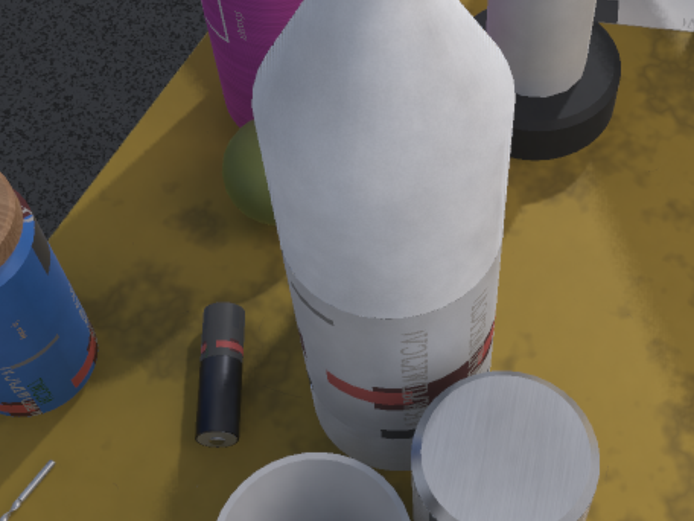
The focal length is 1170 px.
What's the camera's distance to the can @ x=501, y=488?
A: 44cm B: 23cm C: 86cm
A

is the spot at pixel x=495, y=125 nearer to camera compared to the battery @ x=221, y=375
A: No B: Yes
B

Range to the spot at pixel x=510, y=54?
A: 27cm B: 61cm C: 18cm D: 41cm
B

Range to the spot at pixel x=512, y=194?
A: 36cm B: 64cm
B

